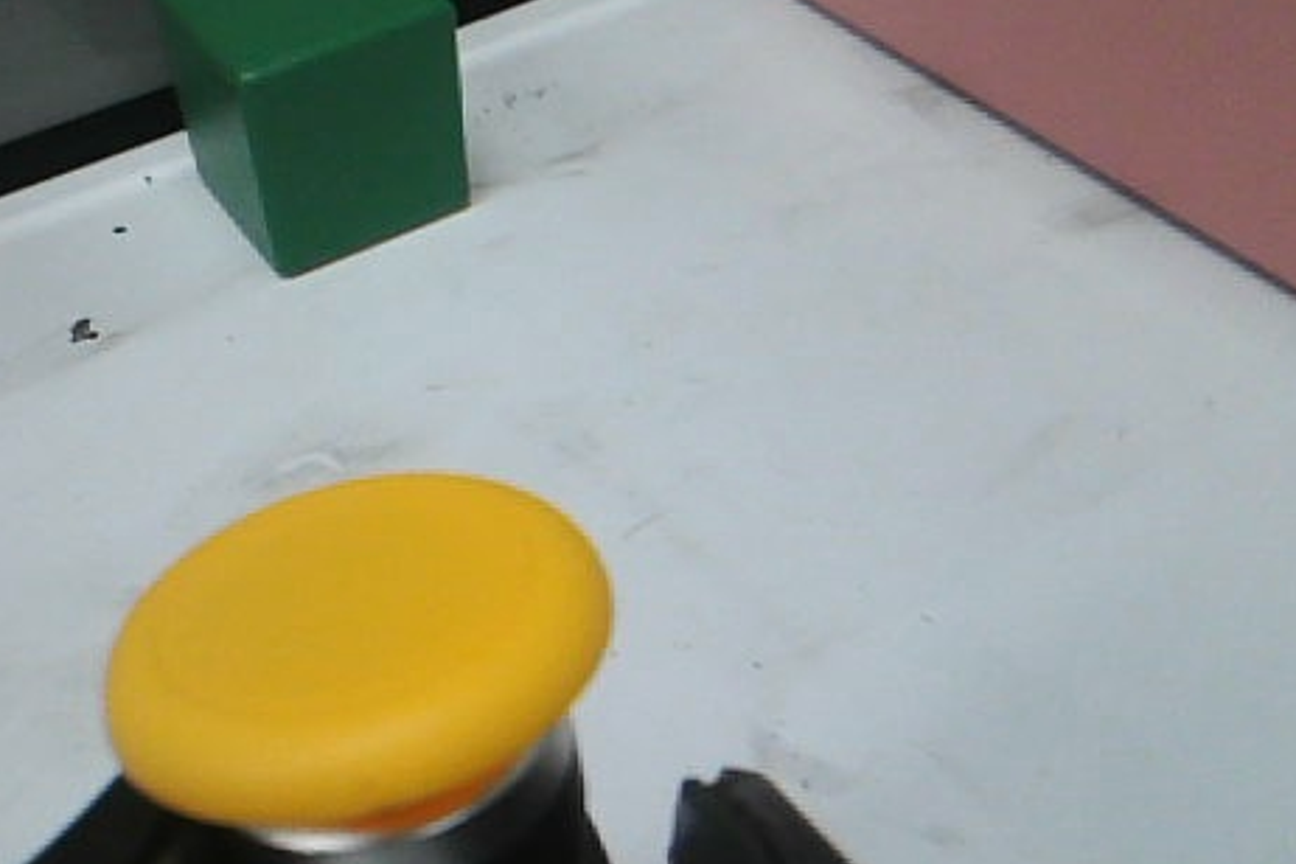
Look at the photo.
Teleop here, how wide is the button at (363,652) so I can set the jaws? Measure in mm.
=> 37
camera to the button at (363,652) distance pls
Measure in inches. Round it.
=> 4
